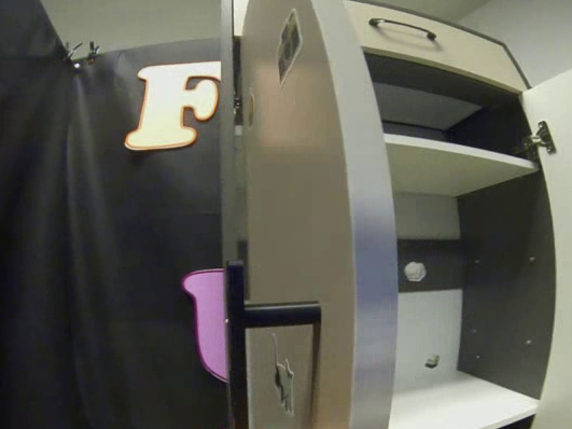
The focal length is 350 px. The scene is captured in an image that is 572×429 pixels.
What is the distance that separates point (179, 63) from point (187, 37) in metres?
0.061

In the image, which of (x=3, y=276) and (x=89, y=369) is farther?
(x=89, y=369)

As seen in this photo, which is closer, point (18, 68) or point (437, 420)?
point (437, 420)

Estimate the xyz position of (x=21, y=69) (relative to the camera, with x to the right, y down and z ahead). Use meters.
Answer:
(-0.253, -0.190, 0.245)

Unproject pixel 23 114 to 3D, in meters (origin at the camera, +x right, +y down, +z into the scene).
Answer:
(-0.253, -0.132, 0.261)

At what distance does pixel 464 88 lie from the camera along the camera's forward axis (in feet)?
0.756

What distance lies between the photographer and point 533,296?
0.683 feet

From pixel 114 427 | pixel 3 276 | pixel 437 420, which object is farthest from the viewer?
pixel 114 427

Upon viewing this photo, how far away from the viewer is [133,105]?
1.213 feet

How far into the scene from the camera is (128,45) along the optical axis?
1.307 ft

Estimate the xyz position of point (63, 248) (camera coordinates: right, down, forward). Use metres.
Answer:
(-0.231, 0.030, 0.304)

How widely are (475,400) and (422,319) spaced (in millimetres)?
103

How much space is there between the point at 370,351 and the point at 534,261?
205mm

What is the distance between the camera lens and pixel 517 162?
202mm

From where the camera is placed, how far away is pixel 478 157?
0.199 m

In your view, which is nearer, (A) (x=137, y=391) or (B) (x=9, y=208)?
(B) (x=9, y=208)

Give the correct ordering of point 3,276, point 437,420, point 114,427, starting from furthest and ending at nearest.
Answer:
point 114,427 > point 3,276 > point 437,420

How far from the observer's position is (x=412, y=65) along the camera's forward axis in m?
0.209

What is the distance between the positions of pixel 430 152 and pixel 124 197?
30.0 cm

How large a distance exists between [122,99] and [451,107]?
0.358 m

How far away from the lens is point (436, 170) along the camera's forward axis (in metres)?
0.235

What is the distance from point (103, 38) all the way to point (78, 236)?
35.3 cm

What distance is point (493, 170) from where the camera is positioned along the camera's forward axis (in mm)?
222
